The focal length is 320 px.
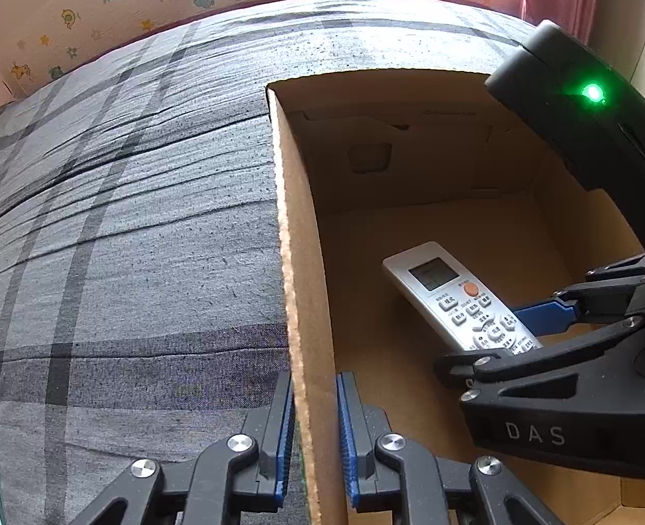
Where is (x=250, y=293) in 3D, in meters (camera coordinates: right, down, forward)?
(-0.048, 0.020, 0.209)

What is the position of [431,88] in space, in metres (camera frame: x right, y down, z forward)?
(0.065, -0.105, 0.161)

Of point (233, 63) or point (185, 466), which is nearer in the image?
point (185, 466)

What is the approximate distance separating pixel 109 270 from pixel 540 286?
35.0 centimetres

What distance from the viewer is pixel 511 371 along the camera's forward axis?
88 millimetres

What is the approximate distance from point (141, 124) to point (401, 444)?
0.46m

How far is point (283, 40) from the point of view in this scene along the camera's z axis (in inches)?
17.81

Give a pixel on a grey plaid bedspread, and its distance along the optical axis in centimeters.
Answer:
(111,228), 25.6 centimeters

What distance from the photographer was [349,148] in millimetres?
194

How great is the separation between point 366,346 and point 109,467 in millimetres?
194

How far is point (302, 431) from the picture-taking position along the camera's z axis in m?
0.07

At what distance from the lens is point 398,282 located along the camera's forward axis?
17.1cm

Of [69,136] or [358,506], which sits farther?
[69,136]

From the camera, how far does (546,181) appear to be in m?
0.21

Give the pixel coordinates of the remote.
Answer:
[461,299]

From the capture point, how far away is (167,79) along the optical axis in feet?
1.38

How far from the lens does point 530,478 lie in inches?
5.12

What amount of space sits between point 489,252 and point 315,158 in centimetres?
14.2

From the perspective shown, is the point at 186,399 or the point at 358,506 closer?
the point at 358,506
